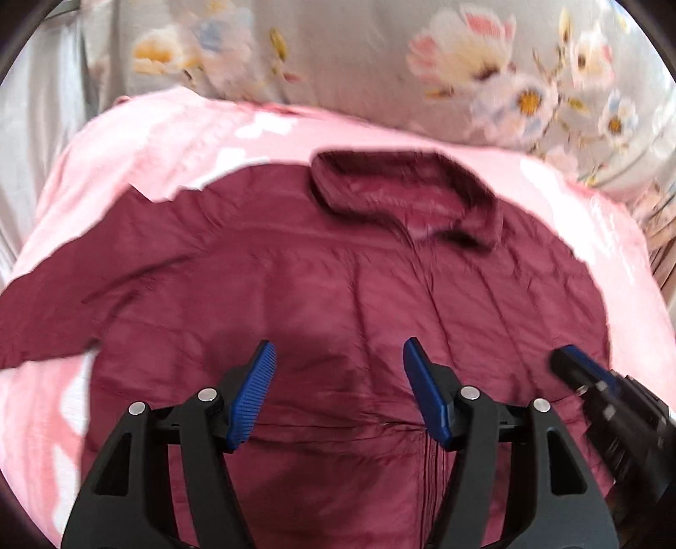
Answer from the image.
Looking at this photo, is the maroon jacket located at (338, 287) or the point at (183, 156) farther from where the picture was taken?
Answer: point at (183, 156)
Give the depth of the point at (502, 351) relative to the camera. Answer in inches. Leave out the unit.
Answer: 6.9
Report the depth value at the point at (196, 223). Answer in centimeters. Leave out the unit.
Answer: 22.6
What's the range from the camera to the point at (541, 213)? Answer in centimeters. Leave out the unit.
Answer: 33.4
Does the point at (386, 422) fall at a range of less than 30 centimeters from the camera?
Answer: yes
